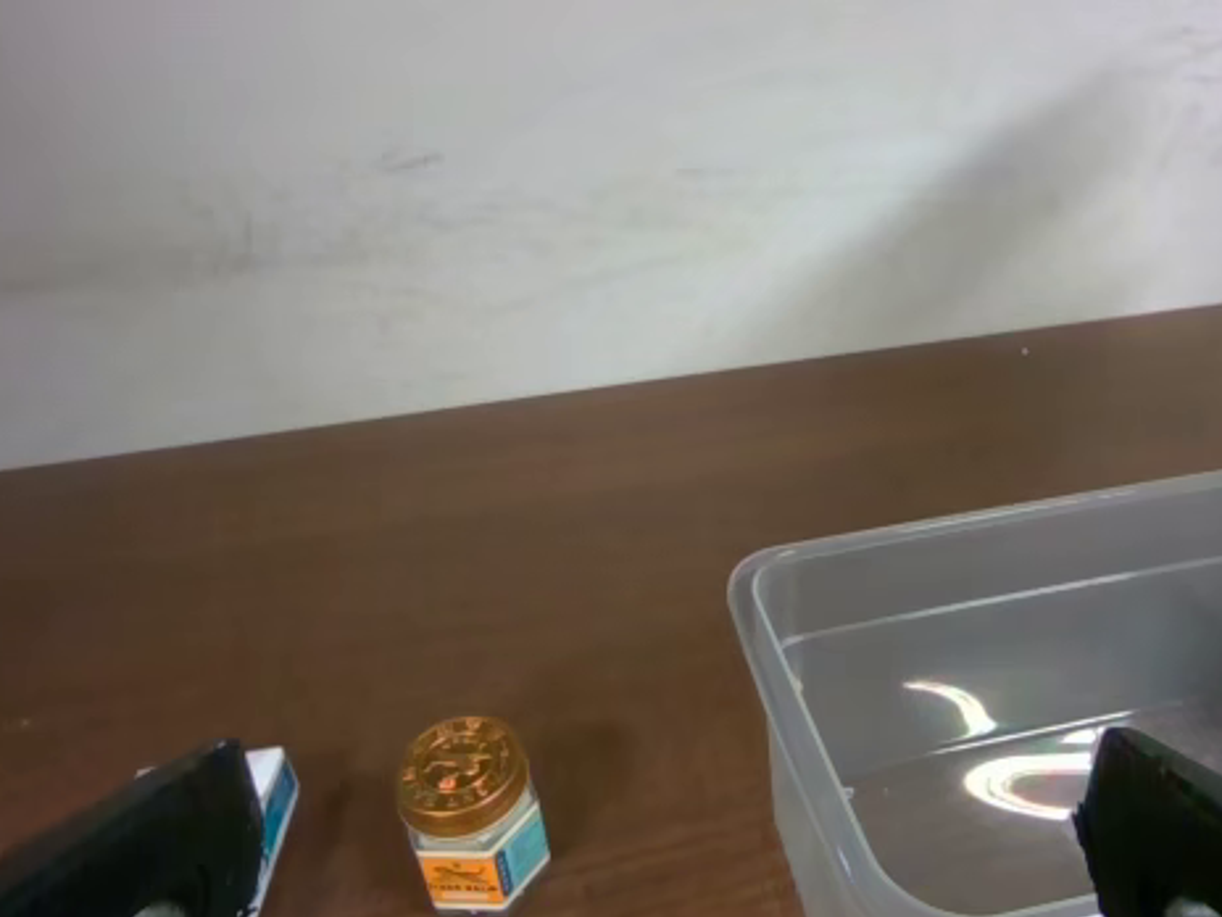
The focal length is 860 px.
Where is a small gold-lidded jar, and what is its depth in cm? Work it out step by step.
Position in the image: (470, 805)
Edge pixels: (410, 832), (535, 800)
Size in pixels = √((535 − 410)² + (832 − 800)²) = 129 px
Physical size ≈ 3.7 cm
Depth = focal length × physical size ÷ size in pixels = 860 × 3.7 ÷ 129 = 24.7 cm
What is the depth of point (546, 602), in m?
0.41
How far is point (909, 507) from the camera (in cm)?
46.3
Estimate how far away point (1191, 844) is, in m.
0.08
